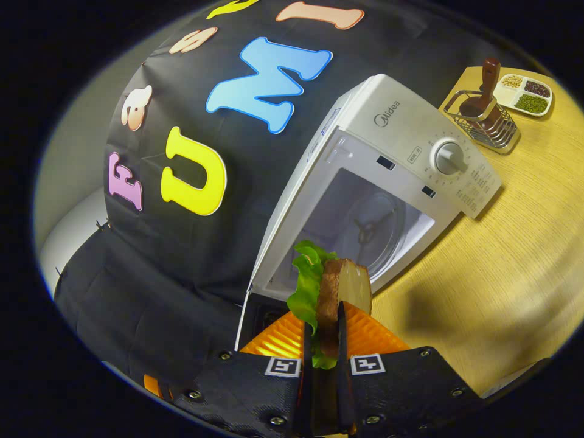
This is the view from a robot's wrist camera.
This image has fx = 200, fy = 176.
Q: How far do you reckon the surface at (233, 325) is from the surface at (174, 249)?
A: about 55.4 cm
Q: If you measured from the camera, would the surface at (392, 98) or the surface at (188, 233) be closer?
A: the surface at (392, 98)
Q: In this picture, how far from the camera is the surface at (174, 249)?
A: about 79.9 cm
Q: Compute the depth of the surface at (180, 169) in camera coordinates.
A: about 60.8 cm
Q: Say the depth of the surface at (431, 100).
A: about 35.0 cm
